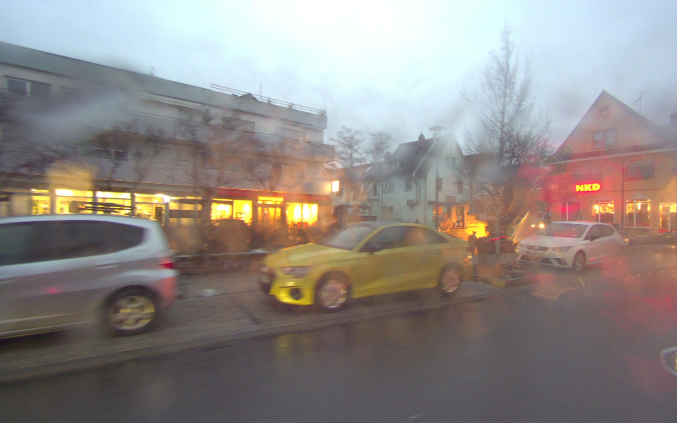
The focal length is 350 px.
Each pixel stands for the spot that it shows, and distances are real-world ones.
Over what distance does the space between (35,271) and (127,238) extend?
1.64 meters

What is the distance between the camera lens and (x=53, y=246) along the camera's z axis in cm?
481

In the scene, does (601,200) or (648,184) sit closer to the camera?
(648,184)

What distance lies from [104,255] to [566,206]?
3901 cm

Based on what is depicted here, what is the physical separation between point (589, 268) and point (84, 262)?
12195 mm

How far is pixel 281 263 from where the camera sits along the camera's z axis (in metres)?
5.63

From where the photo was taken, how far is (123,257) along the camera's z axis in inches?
174

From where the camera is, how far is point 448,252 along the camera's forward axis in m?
6.90

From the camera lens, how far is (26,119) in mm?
19090

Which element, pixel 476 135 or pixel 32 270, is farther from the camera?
pixel 476 135

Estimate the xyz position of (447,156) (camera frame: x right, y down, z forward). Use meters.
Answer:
(12.27, -6.42, 40.06)

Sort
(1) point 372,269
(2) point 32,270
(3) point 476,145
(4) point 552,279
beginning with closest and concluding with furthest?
(2) point 32,270
(1) point 372,269
(4) point 552,279
(3) point 476,145

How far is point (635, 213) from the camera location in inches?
1188

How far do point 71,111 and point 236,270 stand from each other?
17.2 metres

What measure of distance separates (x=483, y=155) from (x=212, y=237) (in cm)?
795

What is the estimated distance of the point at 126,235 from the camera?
179 inches

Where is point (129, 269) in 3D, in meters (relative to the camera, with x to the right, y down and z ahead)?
(-2.70, 0.67, 4.42)

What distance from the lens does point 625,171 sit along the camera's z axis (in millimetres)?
34240

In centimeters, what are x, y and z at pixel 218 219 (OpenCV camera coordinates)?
(-348, 13, 983)

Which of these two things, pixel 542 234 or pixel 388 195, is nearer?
pixel 542 234

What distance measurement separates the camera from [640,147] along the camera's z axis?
2986 cm

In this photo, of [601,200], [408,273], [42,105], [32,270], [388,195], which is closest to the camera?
[32,270]

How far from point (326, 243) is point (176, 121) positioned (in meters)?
7.06
